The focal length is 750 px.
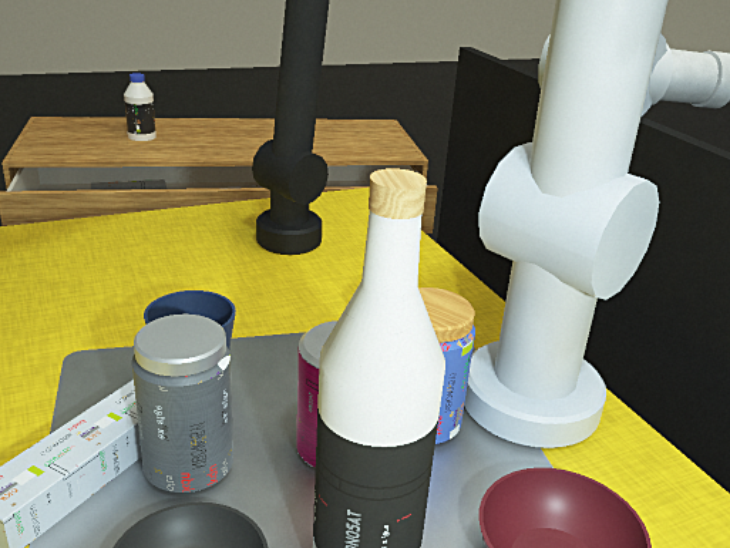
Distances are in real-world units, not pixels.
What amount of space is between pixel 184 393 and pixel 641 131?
0.60 meters

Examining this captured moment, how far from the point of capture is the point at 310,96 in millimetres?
910

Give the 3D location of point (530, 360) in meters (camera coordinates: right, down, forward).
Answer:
(0.147, 0.077, 0.658)

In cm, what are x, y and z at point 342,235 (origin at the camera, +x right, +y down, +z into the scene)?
(-3.2, -5.3, 104.2)

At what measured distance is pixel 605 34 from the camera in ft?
1.71

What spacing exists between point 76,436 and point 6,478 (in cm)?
5.9

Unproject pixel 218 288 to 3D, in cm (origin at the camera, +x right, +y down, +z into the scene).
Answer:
(-17.4, 1.7, 89.1)

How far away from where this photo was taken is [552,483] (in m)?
0.58

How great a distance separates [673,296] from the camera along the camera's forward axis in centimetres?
84.4

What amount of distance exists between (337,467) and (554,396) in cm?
29.0

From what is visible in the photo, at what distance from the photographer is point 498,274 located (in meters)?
1.17

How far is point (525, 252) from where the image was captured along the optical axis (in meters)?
0.61

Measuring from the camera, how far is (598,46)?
0.53 m

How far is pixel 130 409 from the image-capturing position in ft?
2.05

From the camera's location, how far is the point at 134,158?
1.59 metres

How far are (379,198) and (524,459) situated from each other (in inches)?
14.08
